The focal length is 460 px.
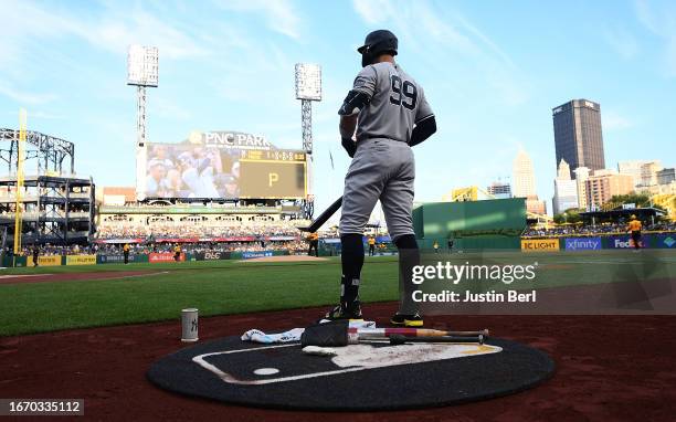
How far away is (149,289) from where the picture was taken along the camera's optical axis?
8922 mm

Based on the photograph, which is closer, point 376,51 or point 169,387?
point 169,387

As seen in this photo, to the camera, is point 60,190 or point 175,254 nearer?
point 175,254

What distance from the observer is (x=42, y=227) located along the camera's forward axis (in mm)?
59062

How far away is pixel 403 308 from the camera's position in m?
3.76

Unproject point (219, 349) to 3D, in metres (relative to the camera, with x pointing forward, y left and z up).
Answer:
(3.11, 0.80, -0.94)

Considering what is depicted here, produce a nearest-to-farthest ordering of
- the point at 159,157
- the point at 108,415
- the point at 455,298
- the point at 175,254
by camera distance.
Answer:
1. the point at 108,415
2. the point at 455,298
3. the point at 175,254
4. the point at 159,157

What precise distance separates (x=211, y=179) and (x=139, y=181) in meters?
8.80

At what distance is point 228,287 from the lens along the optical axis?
29.5ft

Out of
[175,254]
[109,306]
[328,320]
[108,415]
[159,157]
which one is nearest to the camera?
[108,415]

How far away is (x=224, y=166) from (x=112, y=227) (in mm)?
16674

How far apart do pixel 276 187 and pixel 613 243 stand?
40.8m

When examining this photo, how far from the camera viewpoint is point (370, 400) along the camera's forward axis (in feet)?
6.30

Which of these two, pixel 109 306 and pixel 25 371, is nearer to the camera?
pixel 25 371

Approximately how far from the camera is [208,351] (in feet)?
9.95

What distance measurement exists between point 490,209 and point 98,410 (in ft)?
129

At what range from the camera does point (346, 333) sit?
120 inches

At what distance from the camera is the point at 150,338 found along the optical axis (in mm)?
3836

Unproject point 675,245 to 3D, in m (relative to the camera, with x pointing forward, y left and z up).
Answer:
(30.64, -22.52, -2.32)

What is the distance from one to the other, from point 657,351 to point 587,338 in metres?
0.53

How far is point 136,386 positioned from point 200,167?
60304 mm

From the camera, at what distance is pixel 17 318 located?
5199 millimetres

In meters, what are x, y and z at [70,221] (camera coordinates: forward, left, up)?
(60.09, 35.06, -1.37)
